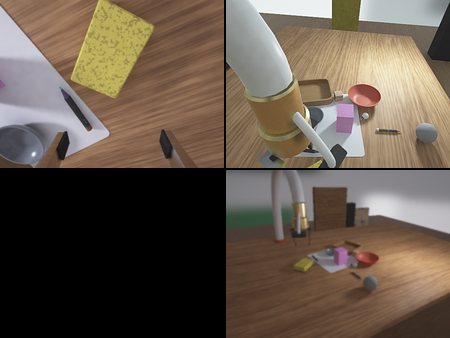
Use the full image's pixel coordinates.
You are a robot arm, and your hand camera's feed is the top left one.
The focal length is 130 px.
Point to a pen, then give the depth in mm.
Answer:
(76,110), 227 mm

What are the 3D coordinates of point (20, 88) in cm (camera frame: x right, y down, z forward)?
(-15.1, 0.7, 22.4)

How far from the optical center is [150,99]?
0.228 m

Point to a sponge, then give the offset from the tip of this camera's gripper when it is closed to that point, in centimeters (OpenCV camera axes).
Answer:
[110,48], offset (-0.3, -8.3, 5.8)

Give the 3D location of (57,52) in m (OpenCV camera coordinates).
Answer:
(-0.081, -0.046, 0.199)

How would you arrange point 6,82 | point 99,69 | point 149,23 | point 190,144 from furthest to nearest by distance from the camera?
point 190,144 → point 6,82 → point 99,69 → point 149,23

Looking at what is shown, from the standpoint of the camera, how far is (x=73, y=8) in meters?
0.175

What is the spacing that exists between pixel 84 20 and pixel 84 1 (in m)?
0.021

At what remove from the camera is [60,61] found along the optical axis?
0.672 feet

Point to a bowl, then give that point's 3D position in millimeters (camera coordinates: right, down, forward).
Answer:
(21, 144), at (-183, 121, 271)

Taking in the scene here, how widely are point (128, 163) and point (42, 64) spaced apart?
26.4cm

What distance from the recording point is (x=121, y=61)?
169 mm

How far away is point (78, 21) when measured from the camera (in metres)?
0.182

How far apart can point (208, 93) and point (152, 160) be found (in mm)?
178

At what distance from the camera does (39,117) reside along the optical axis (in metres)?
0.247

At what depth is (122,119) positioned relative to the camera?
246 mm

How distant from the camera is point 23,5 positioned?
0.175 m

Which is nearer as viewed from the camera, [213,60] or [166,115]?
[213,60]

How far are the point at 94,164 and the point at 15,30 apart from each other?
292 millimetres

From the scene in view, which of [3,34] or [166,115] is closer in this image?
[3,34]
